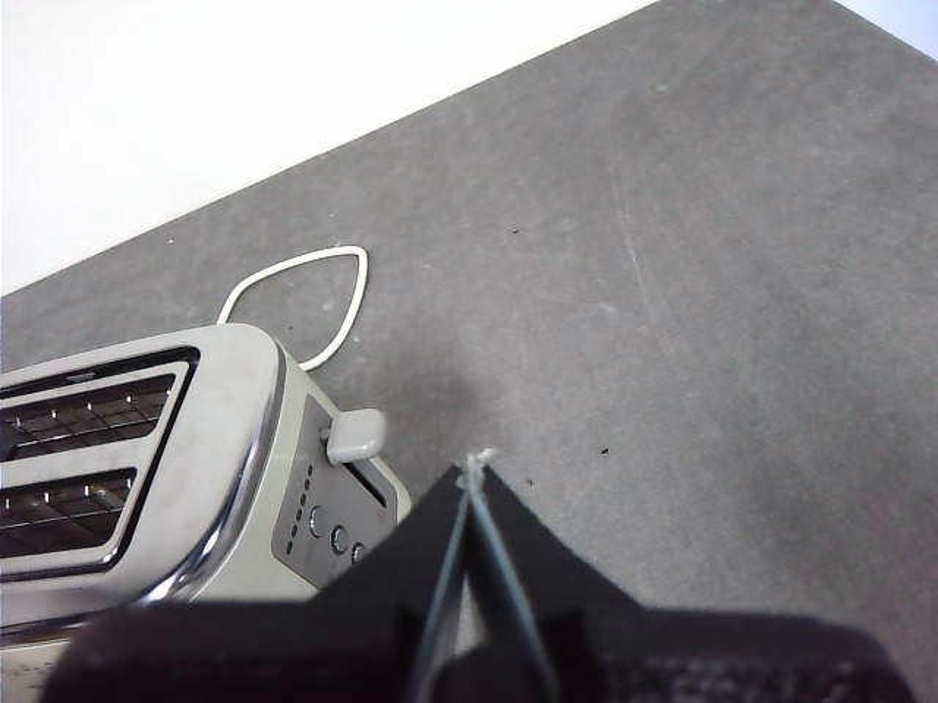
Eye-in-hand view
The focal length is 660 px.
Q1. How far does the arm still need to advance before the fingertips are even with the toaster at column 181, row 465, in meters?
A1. 0.128 m

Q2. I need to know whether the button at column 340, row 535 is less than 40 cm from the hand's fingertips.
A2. yes

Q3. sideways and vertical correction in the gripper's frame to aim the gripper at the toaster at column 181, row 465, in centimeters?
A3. left 12.6 cm, down 7.4 cm

